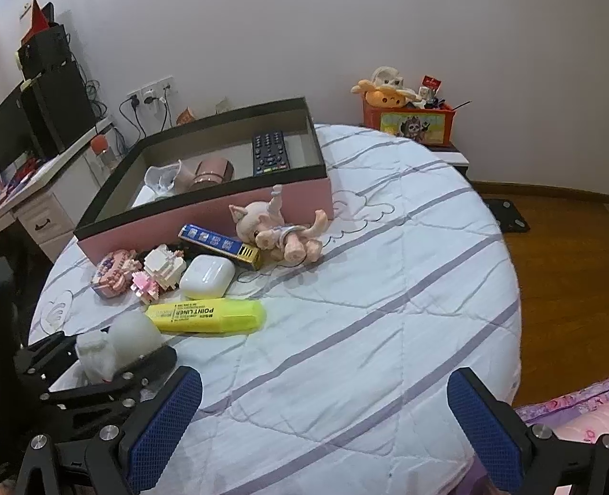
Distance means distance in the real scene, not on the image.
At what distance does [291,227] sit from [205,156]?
27.4 centimetres

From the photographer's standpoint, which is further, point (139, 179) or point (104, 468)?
point (139, 179)

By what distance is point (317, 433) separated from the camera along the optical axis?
0.142 meters

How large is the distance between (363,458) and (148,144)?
1.645ft

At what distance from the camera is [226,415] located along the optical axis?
156mm

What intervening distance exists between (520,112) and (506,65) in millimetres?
270

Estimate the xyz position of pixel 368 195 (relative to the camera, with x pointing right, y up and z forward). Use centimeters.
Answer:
(6.5, 5.5, 29.5)

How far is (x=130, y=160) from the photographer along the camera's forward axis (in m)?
0.386

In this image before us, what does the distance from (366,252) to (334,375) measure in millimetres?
108

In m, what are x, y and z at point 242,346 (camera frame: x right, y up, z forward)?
(-0.043, -0.067, 0.192)

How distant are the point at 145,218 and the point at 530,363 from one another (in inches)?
44.42

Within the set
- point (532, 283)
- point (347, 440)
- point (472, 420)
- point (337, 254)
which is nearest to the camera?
point (472, 420)

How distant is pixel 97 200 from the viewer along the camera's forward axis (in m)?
0.299

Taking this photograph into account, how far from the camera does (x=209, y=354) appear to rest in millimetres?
191

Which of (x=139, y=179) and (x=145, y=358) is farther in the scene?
(x=139, y=179)

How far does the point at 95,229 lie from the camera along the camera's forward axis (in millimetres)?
252

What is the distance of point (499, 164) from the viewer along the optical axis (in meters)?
1.296

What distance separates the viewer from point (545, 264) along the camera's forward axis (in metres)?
1.024

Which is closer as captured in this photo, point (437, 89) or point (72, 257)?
point (72, 257)

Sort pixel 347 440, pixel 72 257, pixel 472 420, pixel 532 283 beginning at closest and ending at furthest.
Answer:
pixel 472 420
pixel 347 440
pixel 72 257
pixel 532 283

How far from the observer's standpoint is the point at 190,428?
0.151 metres

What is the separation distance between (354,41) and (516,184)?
119.1 centimetres

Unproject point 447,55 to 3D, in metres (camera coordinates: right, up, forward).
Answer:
(0.574, 0.844, 0.947)
